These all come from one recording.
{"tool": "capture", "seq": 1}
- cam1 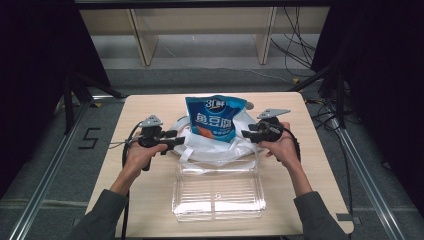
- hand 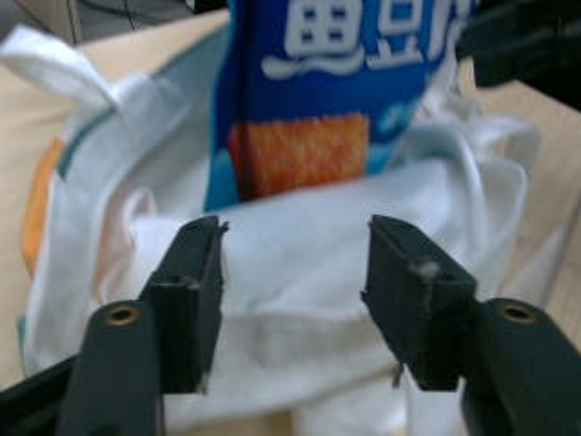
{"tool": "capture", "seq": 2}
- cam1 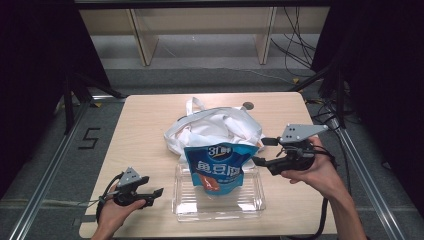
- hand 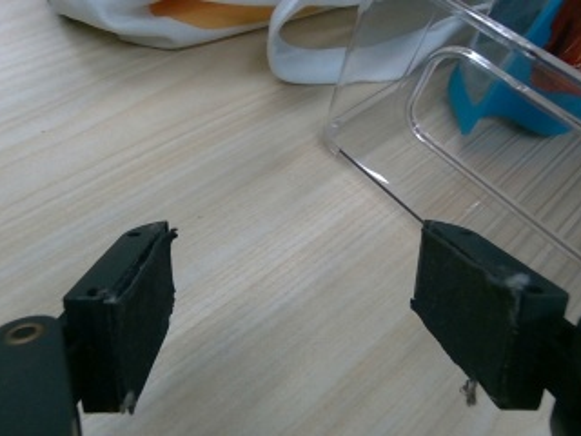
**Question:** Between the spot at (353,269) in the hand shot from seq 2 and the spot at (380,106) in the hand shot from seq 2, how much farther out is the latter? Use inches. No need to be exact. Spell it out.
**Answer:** two inches

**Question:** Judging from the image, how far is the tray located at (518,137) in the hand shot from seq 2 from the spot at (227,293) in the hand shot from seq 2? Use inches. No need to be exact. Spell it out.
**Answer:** six inches

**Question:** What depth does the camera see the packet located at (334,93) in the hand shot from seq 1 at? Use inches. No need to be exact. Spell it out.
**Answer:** six inches

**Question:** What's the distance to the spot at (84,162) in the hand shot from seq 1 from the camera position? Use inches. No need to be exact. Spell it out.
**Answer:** six inches

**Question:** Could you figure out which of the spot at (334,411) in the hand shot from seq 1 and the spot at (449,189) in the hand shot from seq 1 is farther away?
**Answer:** the spot at (449,189) in the hand shot from seq 1

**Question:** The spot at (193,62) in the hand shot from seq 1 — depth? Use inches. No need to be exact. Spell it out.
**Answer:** eight inches

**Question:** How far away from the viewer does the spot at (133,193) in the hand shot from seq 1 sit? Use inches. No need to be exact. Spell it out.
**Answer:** eight inches

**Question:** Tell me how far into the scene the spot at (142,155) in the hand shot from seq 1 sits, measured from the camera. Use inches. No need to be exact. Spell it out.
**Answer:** seven inches

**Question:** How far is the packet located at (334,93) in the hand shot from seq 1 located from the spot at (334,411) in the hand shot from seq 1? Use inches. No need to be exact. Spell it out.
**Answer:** six inches

